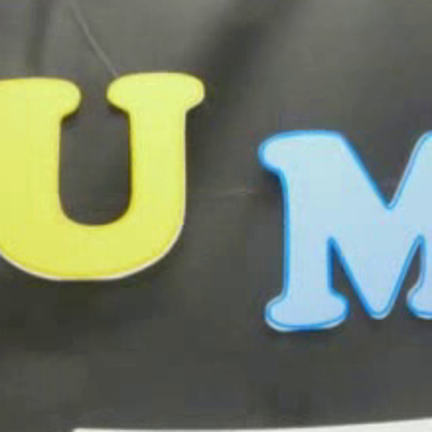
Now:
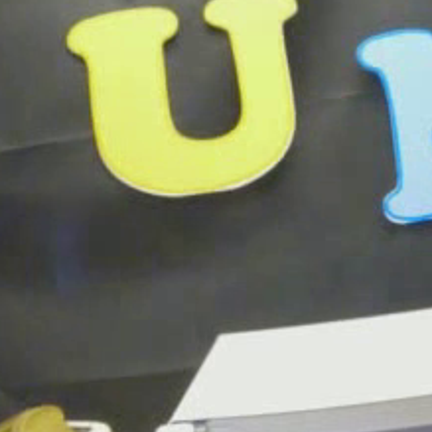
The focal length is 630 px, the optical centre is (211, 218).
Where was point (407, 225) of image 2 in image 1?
[288, 333]
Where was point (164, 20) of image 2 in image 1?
[67, 94]
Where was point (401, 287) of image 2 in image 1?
[274, 392]
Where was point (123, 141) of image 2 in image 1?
[8, 216]
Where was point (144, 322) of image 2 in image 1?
[11, 397]
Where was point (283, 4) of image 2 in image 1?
[190, 91]
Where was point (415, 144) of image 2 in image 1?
[306, 252]
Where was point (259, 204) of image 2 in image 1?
[139, 294]
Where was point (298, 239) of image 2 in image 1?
[174, 334]
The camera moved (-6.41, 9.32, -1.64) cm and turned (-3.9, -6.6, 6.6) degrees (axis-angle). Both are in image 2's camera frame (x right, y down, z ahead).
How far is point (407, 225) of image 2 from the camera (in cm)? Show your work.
In image 1: (288, 333)
Lens distortion: too large to triangulate
Depth ≈ 89.8 cm
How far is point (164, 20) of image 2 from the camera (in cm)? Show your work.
In image 1: (67, 94)
Lens distortion: too large to triangulate
Depth ≈ 93.7 cm
